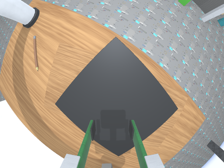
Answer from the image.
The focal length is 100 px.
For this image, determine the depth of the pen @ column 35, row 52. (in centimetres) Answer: about 23.4cm
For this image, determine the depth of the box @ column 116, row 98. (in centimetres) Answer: about 21.2cm
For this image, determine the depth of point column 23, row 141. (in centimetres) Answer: about 28.7cm
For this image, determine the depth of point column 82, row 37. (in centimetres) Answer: about 23.3cm
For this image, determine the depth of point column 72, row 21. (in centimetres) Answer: about 22.6cm
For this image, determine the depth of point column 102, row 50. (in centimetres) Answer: about 19.8cm
